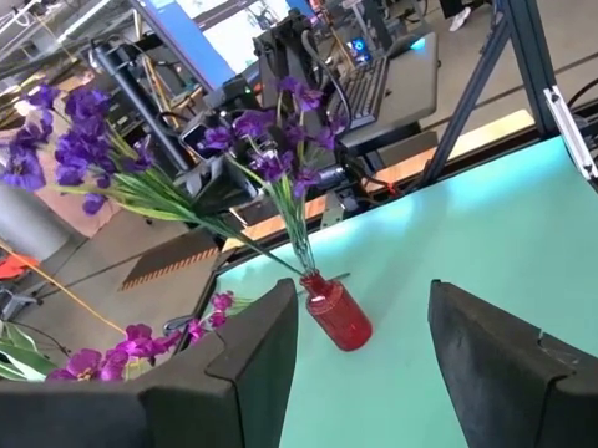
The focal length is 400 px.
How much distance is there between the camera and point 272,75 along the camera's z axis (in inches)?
24.44

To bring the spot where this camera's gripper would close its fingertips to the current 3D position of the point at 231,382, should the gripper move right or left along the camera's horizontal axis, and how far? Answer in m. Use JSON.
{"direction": "left", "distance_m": 0.028}

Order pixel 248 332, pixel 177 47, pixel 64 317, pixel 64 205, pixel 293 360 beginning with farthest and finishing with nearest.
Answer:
pixel 64 205 → pixel 64 317 → pixel 177 47 → pixel 293 360 → pixel 248 332

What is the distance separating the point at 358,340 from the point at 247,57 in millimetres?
870

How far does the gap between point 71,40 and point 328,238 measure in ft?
19.796

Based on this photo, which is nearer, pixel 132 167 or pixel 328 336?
pixel 132 167

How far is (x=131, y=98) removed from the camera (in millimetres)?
1163

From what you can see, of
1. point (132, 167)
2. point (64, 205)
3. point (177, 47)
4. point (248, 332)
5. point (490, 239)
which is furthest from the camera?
point (64, 205)

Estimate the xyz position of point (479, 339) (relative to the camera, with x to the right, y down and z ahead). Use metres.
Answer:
(0.035, 0.022, 0.075)

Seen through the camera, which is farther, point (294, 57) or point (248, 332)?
point (294, 57)

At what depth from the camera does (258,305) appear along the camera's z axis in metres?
0.089

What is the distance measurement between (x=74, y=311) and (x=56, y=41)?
372.5 centimetres

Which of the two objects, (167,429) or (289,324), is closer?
(167,429)

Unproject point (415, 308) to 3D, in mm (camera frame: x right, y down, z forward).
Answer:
(161, 116, 545)

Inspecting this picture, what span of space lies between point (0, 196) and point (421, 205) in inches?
236.63

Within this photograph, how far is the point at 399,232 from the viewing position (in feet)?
2.195

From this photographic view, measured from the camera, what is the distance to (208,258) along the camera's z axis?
3.175 m

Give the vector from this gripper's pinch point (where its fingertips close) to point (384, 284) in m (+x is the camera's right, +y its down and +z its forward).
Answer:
(0.113, 0.073, 0.503)

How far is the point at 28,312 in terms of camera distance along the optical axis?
4.584 metres

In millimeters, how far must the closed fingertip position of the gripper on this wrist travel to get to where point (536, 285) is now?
448

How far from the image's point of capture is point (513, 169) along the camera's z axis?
623 mm

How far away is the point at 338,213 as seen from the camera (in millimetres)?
807

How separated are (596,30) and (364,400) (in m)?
3.102

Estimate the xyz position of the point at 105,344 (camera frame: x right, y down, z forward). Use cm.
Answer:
(-140.4, 87.8, 302.4)

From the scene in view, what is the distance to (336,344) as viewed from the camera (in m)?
0.559

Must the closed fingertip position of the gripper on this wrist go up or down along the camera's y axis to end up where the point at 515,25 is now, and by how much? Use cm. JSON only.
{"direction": "up", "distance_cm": 30.0}

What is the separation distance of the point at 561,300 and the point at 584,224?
0.404ft
